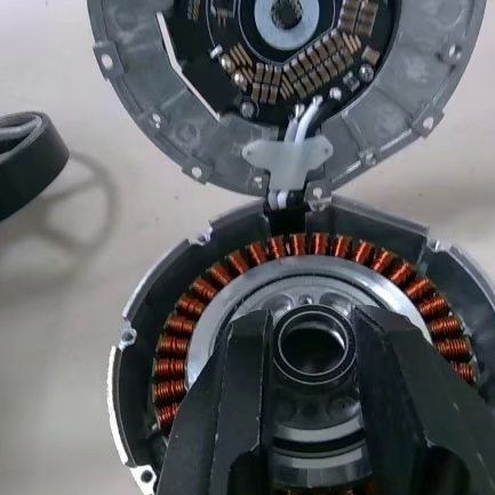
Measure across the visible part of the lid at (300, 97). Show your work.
Real span ≈ 8.4 cm
Edges: (119, 97), (448, 97)
Span in pixels = 448 - 119 = 329 px
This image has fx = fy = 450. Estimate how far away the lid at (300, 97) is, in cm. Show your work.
Depth = focal length · real span / span in pixels = 450 · 8.4 / 329 = 11.5 cm
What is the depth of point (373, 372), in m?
0.086
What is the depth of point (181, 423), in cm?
6.7
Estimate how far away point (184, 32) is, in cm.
10.8
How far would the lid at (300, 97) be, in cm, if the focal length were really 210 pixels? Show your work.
Depth = focal length · real span / span in pixels = 210 · 8.4 / 329 = 5.4 cm
